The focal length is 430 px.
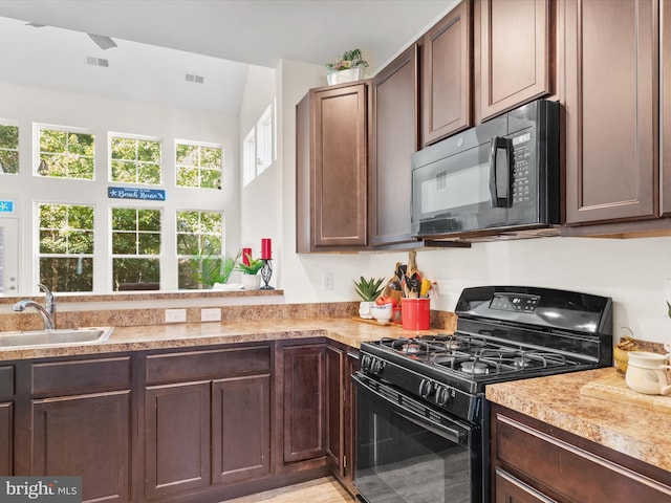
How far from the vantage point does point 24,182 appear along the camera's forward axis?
19.1ft

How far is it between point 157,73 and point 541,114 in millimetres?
6190

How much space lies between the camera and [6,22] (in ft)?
17.3

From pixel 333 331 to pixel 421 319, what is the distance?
0.49 meters

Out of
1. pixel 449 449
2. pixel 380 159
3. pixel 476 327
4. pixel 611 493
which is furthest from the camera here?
pixel 380 159

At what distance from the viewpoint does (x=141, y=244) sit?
21.2ft

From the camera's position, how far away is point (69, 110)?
20.0 ft

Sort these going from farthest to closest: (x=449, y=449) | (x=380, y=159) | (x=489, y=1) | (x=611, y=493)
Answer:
1. (x=380, y=159)
2. (x=489, y=1)
3. (x=449, y=449)
4. (x=611, y=493)

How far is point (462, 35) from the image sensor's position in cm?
179

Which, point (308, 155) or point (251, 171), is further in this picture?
point (251, 171)

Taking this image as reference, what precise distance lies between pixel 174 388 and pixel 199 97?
563 centimetres

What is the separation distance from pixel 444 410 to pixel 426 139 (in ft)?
4.08

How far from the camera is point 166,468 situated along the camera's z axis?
207 centimetres

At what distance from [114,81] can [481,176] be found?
6.24m

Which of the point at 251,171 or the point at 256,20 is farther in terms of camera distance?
the point at 251,171

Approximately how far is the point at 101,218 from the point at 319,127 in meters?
4.81

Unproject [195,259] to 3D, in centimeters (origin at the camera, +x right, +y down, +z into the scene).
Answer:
(-223, 13, 678)

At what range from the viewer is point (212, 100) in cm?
672

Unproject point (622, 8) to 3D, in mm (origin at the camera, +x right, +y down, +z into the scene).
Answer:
(817, -691, 1213)

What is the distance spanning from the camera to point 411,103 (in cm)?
216

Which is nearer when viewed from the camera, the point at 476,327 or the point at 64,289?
the point at 476,327

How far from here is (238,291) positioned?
2.76m

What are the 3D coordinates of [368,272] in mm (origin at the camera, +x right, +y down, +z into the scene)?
(241, 157, 3111)
